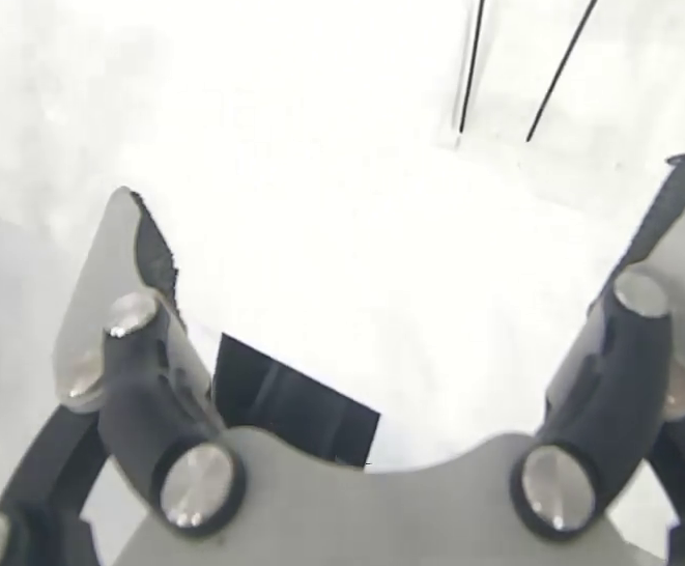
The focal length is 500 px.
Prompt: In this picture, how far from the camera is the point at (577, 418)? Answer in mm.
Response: 65 mm

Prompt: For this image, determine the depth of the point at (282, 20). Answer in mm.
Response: 266 mm

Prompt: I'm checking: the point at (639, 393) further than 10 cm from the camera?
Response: no

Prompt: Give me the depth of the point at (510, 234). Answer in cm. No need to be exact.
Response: 26 cm

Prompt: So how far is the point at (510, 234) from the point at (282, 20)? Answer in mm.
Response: 189 mm

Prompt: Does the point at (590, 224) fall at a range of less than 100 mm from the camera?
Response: no

